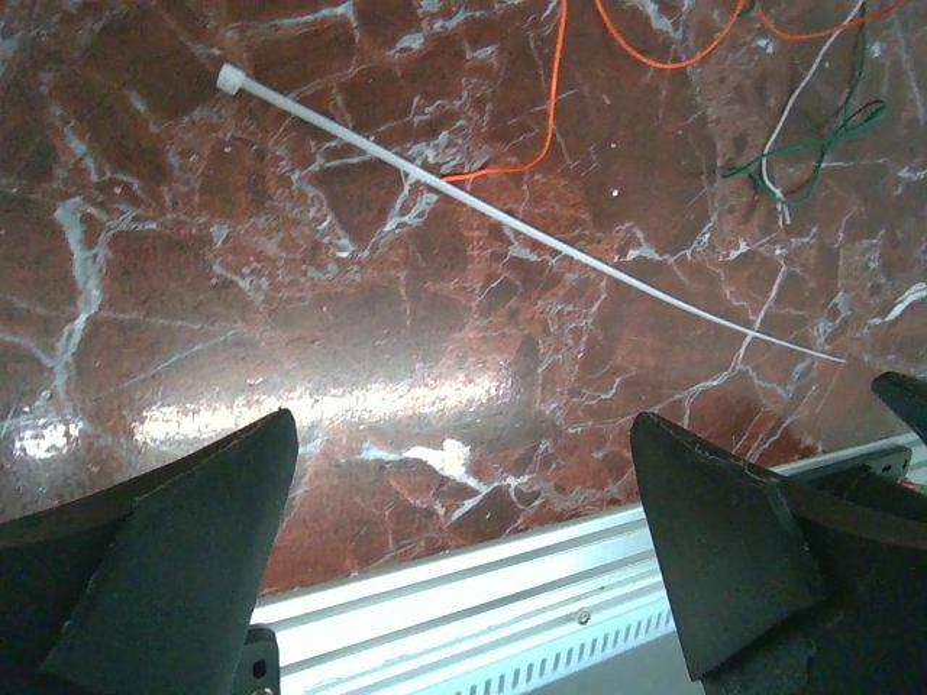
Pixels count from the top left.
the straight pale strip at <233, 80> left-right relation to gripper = left
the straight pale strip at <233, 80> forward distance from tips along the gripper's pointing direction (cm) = 13.0
